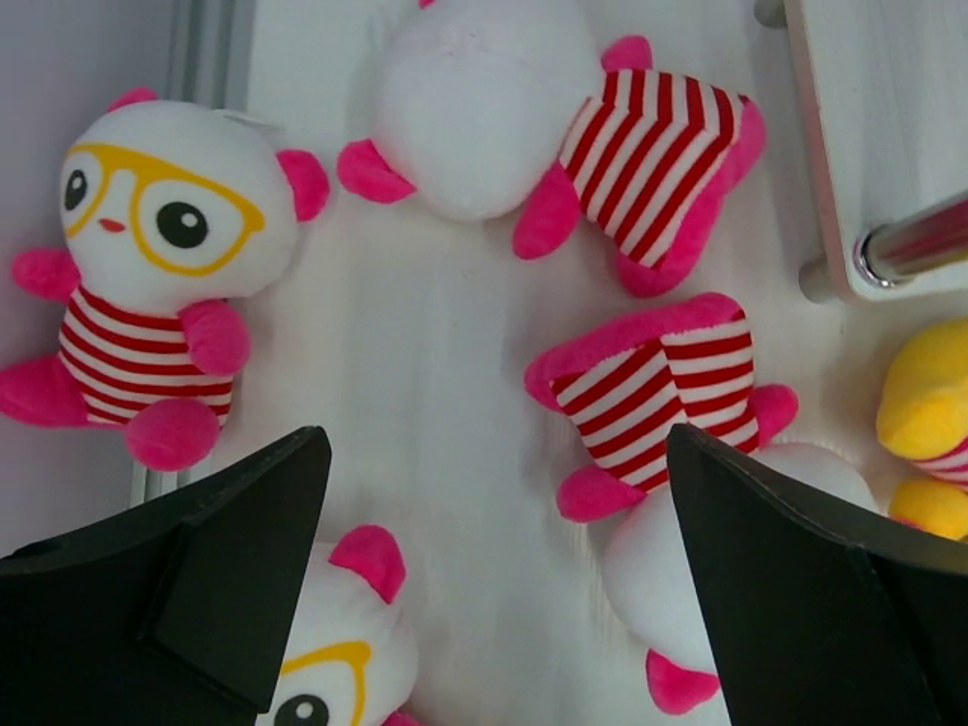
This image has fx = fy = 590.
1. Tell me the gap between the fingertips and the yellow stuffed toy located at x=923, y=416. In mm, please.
215
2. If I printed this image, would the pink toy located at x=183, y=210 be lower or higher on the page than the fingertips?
higher
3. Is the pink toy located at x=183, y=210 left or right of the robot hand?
left
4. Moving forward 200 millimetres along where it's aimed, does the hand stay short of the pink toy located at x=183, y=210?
no
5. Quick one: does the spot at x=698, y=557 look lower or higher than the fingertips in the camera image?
lower
